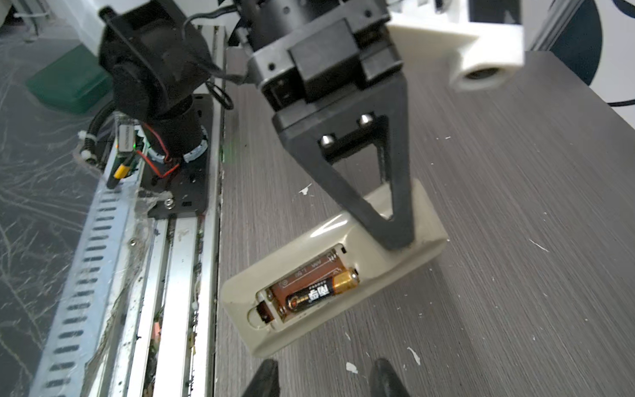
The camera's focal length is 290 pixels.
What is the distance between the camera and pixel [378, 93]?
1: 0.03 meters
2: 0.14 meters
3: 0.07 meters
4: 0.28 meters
2

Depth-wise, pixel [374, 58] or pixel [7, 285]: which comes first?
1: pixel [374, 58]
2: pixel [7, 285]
1

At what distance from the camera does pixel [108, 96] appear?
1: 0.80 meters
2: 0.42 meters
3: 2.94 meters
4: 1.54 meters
2

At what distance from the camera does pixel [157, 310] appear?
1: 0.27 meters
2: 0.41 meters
1

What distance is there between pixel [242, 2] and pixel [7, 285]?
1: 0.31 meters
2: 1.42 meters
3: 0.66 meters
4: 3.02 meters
1

